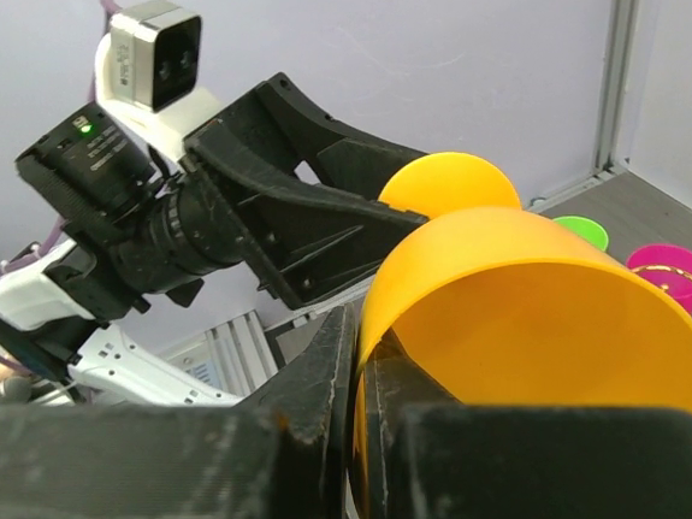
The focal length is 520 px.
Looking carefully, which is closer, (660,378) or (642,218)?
(660,378)

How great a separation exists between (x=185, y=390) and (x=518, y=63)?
67.4 cm

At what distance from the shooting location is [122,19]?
0.772 feet

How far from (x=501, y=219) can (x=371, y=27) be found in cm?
63.6

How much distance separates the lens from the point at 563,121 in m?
0.912

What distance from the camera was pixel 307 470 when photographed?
1.87 inches

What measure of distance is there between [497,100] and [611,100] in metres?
0.239

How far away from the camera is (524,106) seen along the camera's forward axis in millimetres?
861

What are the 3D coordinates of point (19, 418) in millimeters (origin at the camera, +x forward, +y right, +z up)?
(35, -21, -10)

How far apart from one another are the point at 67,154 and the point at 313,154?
13.3 cm

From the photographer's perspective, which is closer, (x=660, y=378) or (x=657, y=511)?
(x=657, y=511)

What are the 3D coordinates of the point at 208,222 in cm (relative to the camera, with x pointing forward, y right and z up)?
(27.8, -7.2, 2.0)

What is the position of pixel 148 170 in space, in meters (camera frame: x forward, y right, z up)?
(0.314, -0.117, 0.053)

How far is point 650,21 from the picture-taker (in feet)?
2.576

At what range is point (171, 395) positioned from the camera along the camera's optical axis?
1.860ft

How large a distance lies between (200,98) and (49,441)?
10.48 inches

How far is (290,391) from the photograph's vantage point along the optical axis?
86mm

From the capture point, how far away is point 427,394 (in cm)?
8.4

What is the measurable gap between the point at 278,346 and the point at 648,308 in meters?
0.760

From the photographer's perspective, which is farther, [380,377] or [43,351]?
[43,351]

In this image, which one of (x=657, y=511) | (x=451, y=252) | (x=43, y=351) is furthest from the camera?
(x=43, y=351)

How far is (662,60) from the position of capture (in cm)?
79.2

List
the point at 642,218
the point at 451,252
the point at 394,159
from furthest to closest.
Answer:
the point at 642,218, the point at 394,159, the point at 451,252
